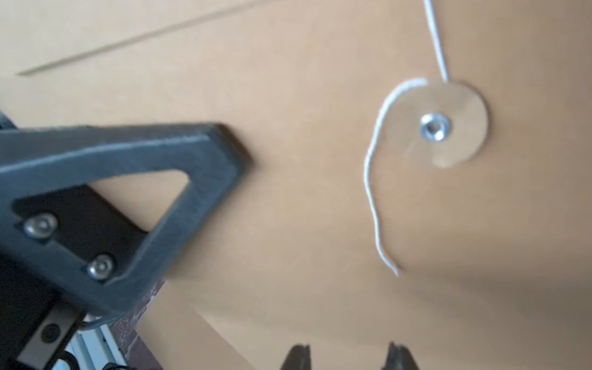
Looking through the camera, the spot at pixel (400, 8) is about 7 centimetres away.
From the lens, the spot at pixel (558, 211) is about 9 centimetres away.
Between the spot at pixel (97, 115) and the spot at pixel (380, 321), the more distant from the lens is the spot at pixel (380, 321).
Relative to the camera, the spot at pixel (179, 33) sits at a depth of 8 centimetres.
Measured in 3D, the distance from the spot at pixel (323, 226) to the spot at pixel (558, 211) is 7 centimetres.
